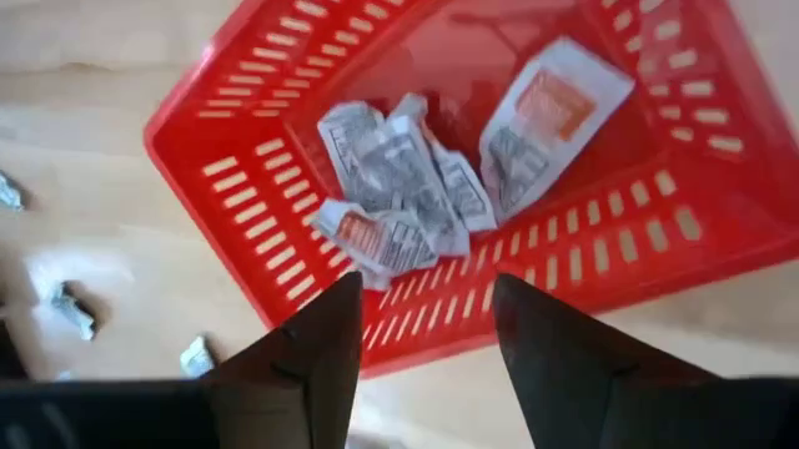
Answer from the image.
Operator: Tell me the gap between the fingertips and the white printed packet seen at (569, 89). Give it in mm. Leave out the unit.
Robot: 81
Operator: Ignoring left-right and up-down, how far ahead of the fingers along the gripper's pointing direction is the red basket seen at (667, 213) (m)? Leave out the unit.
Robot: 0.010
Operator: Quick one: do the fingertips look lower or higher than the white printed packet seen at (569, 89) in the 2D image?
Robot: lower
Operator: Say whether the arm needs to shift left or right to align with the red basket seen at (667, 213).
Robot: right
